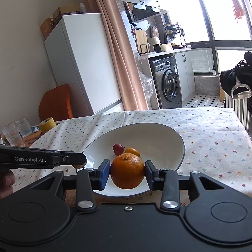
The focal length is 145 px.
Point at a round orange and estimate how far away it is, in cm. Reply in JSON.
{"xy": [127, 170], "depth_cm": 12.2}
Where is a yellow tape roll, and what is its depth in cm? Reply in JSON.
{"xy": [47, 124], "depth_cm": 59.6}
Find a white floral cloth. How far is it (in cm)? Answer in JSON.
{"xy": [211, 135], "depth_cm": 28.7}
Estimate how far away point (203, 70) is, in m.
2.330
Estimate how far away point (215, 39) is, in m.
1.816
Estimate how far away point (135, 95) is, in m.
1.357
